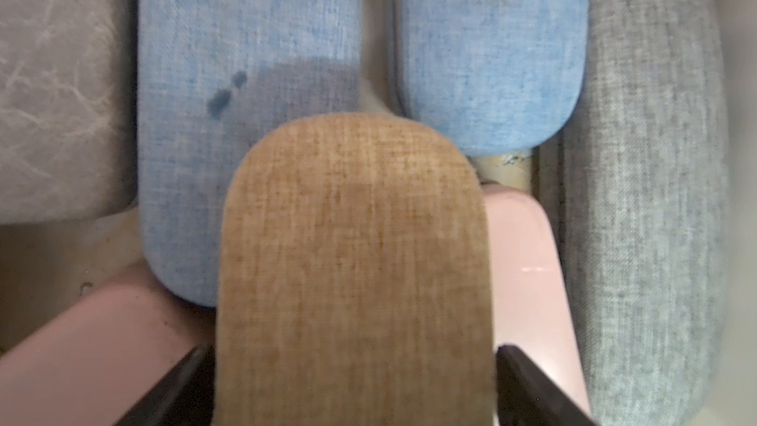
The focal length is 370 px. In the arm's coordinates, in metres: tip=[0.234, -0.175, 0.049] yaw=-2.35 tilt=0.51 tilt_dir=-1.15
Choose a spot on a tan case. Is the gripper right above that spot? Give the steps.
Tan case: at (356, 278)
Where the gripper would land: (349, 366)
Gap right in the picture ≈ -0.004 m
Gap up in the picture ≈ 0.030 m
Picture right, in the arm's axes = (cos(yaw), sin(yaw)) = (cos(-2.35), sin(-2.35)) = (-0.703, -0.711)
Picture up, in the arm's axes = (-sin(yaw), cos(yaw)) = (0.711, -0.703)
Move = gap right * picture right + gap up * picture up = -0.004 * (-0.703, -0.711) + 0.030 * (0.711, -0.703) = (0.024, -0.018) m
Target = tip + move = (0.234, -0.175) + (0.024, -0.018) = (0.258, -0.193) m
Length of the move = sqrt(0.024^2 + (-0.018)^2) = 0.030 m
Lined up (within 0.02 m)? 0.030 >= 0.02, so no
